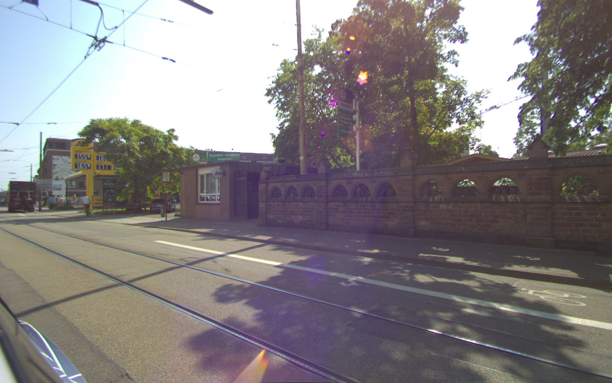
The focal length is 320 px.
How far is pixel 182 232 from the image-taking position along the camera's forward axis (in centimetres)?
1480

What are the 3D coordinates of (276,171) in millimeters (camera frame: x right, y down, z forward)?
(-1289, -919, 16367)

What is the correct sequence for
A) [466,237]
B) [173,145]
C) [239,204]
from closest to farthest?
1. [466,237]
2. [239,204]
3. [173,145]

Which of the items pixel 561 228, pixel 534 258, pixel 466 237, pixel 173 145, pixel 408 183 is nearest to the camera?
pixel 534 258

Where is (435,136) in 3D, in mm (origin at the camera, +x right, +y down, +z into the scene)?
(5450, -2116, 12945)

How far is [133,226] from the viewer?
18.6 metres

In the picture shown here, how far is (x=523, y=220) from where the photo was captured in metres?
8.41

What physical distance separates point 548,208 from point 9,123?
23294 mm

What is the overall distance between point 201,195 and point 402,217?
47.5 feet

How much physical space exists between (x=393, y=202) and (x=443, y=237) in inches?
75.6

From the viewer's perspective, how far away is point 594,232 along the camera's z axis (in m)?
7.45

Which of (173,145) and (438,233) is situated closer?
(438,233)

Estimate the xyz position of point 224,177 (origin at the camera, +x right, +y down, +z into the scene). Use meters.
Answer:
(-4.53, -0.74, 18.87)

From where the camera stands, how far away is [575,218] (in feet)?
25.2

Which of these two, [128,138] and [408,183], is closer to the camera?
[408,183]

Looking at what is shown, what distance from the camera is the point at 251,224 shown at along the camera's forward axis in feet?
52.7

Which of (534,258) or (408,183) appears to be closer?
(534,258)

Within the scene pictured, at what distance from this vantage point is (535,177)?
8.14 m

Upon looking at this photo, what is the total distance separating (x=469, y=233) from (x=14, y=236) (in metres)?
17.7

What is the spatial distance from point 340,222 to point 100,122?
28.7 metres

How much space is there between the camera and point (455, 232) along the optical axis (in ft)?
30.9

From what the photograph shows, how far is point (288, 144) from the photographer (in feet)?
109

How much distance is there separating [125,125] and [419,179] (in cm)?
3099
